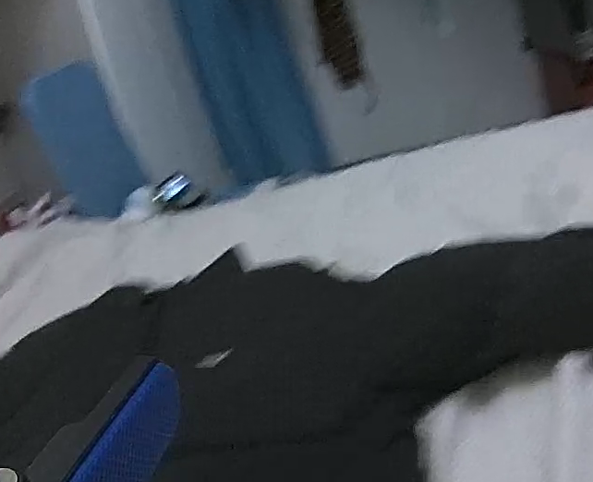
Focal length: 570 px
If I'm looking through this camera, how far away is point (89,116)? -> 4.7 feet
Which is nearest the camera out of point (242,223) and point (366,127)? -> point (242,223)
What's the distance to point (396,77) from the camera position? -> 7.8 feet
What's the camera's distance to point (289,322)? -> 2.0 feet
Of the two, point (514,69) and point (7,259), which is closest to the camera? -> point (7,259)
